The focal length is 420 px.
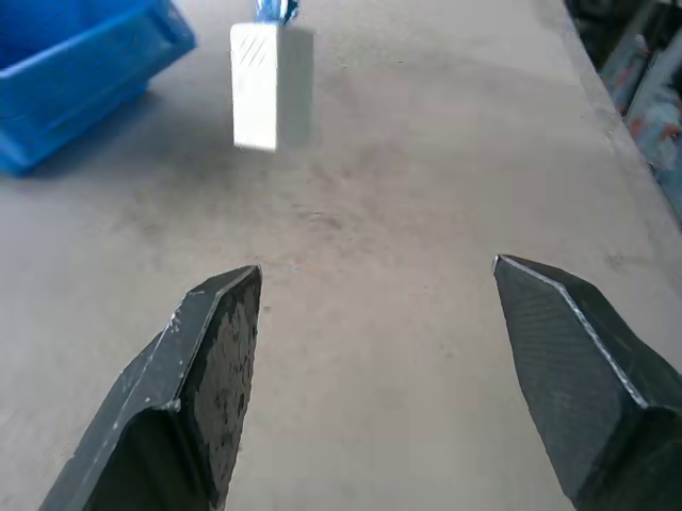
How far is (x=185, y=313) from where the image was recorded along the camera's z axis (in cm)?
7.1

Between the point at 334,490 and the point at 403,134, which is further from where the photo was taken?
the point at 403,134

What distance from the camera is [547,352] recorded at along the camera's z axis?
7.8 cm

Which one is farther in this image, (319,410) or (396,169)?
(396,169)

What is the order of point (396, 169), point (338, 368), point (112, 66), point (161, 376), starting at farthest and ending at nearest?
point (396, 169), point (112, 66), point (338, 368), point (161, 376)

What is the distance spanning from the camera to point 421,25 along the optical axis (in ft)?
1.124

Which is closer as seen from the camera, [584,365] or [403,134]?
[584,365]

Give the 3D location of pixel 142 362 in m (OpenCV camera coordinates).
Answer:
(-0.030, 0.016, 0.064)

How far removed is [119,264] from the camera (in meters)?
0.151

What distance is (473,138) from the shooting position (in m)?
0.238

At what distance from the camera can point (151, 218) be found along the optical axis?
0.549ft

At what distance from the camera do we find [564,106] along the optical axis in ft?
0.919

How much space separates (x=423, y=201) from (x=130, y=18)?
145 millimetres

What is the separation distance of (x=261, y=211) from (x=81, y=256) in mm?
69

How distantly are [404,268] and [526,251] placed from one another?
5.9 centimetres

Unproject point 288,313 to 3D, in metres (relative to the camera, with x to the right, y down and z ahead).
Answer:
(-0.019, 0.020, 0.149)

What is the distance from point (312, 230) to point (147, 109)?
113 mm

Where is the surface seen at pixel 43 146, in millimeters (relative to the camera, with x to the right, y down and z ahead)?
(-112, -42, 157)

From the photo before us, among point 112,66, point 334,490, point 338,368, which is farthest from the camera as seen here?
point 112,66

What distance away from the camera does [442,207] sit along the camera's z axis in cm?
19.6

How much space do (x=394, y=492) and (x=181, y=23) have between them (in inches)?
8.05

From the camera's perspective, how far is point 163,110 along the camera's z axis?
0.702 ft
